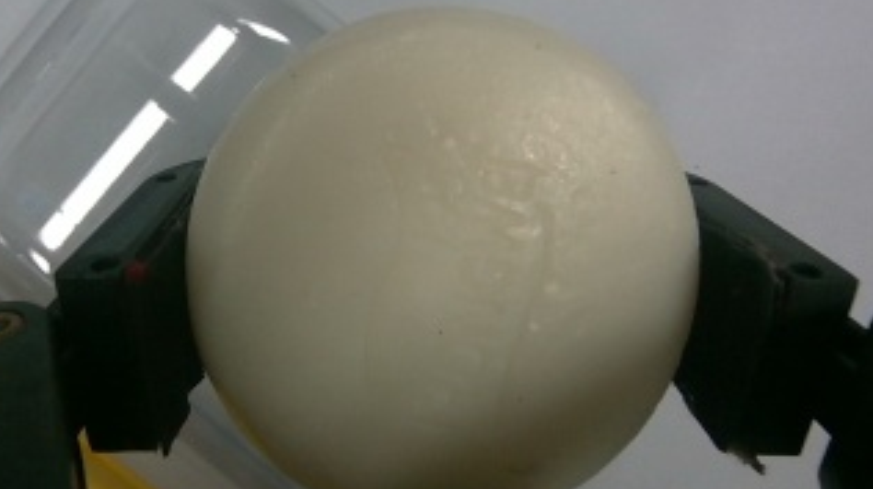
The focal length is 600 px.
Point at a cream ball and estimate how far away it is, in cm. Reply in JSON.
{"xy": [443, 230], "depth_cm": 6.8}
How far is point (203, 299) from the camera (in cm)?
7.6
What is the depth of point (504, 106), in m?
0.069
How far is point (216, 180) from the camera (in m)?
0.076
